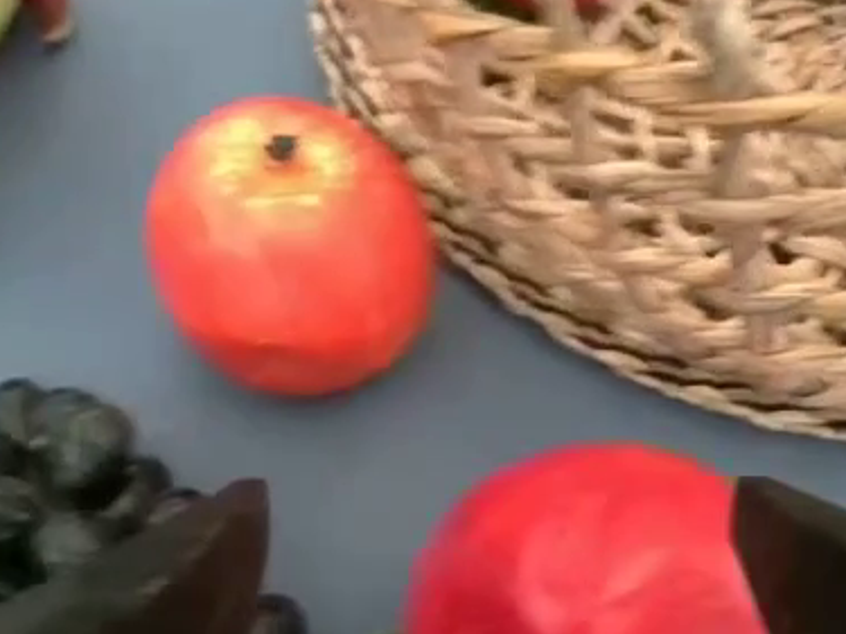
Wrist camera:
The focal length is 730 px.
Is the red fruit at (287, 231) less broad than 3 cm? no
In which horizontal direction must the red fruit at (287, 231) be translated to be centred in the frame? right
